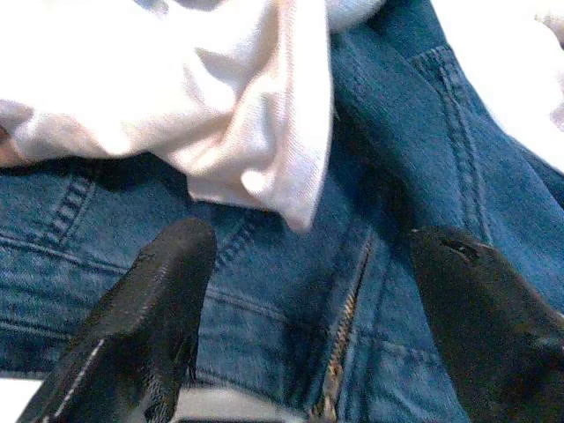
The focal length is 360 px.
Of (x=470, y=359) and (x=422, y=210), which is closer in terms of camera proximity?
(x=470, y=359)

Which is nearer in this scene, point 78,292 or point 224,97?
point 224,97

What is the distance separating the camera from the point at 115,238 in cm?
15.1

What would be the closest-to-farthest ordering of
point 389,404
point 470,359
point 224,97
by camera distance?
point 470,359, point 224,97, point 389,404

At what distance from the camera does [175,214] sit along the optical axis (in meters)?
0.155

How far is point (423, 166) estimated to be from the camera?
12.3 centimetres

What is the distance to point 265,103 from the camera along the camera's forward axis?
97mm

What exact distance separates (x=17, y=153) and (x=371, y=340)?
15.4cm

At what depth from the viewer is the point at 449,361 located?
78mm

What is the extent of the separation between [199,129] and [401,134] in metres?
0.067

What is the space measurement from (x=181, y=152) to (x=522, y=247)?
0.124 meters

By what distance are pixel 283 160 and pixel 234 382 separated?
0.104 m

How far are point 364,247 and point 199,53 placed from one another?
0.097m

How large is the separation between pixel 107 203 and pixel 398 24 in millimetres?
147

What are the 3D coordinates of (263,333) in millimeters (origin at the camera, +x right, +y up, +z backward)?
(-9, -52, -154)

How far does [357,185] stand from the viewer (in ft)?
0.486

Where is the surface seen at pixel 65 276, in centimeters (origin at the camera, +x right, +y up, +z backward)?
(-9.0, -2.6, -14.6)

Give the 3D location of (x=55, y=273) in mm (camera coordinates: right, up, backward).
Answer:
(-94, -25, -146)

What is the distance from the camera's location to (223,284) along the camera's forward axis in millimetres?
155

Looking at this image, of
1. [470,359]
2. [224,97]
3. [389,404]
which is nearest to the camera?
[470,359]

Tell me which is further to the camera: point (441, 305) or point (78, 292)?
point (78, 292)

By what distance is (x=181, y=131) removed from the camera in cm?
10.9

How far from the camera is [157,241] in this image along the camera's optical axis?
8.3 cm
